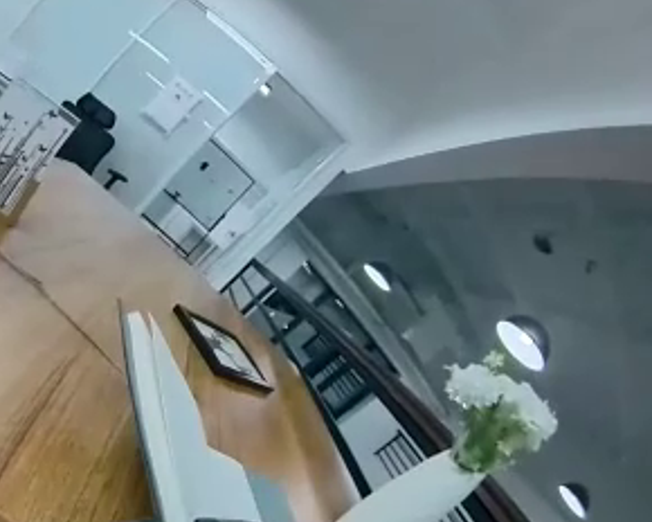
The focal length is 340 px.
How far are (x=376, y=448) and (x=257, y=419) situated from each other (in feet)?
20.790

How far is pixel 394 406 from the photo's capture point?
0.927m

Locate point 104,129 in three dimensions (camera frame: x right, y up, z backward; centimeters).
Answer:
(-165.1, 119.2, -240.7)

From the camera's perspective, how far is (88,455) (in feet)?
0.475

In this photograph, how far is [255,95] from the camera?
11.940 feet

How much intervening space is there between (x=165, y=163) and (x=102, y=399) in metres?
3.302

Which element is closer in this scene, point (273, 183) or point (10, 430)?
point (10, 430)

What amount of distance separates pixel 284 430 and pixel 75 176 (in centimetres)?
80.1

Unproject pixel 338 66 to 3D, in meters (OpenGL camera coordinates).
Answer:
(0.225, 1.874, -3.437)

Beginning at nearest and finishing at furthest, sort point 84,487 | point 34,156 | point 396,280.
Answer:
point 84,487
point 34,156
point 396,280

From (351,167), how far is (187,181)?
5.786ft

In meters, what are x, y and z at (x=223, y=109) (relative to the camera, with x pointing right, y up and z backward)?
(-0.863, 1.487, -3.220)

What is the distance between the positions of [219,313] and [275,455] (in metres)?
0.459

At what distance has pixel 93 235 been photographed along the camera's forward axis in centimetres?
48.2

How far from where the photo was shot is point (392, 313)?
5.942m

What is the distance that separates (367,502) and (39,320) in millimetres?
429

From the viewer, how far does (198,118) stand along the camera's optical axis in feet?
10.268

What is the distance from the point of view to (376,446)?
233.28 inches

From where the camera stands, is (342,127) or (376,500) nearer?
(376,500)

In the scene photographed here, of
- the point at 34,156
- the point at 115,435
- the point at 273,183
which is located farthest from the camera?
the point at 273,183

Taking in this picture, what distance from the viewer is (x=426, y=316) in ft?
19.319

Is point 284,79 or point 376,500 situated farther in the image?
point 284,79

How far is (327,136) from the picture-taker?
3.813m
